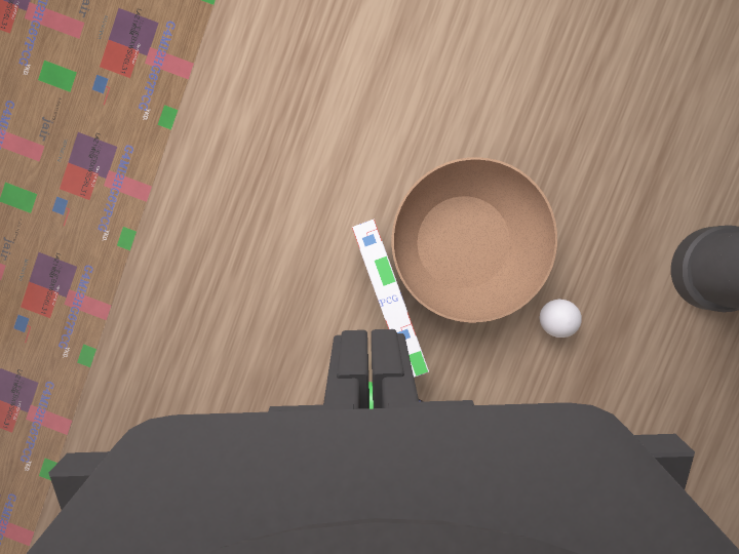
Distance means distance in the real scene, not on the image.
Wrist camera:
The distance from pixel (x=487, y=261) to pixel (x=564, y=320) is 9.6 cm.
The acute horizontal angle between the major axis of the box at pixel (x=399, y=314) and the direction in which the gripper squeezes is 72°.
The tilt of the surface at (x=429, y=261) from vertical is 90°.
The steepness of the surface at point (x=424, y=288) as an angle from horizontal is 58°.
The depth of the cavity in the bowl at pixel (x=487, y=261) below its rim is 5.0 cm.
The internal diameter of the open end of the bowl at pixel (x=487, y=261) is 15.2 cm.
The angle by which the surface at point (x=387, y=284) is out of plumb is 90°.
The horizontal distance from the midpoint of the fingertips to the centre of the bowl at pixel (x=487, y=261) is 10.2 cm.
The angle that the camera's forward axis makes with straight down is 3°.
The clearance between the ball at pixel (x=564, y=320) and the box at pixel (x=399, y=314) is 12.8 cm.
